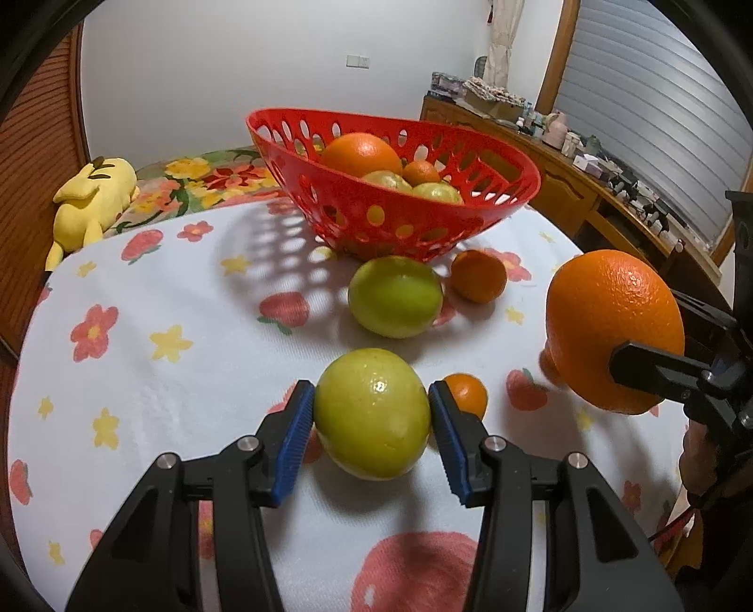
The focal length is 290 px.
Q1. Which side of centre, right or left, is the only one the part of the wooden cabinet at x=588, y=189 is present in? Format: JSON
A1. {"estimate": "right"}

Q2. Applying a synthetic depth-of-field filter focused right near the lens, which would lose more detail, the yellow-green fruit at x=372, y=413 or the small tangerine at x=422, y=172? Format: JSON
A2. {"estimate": "the small tangerine"}

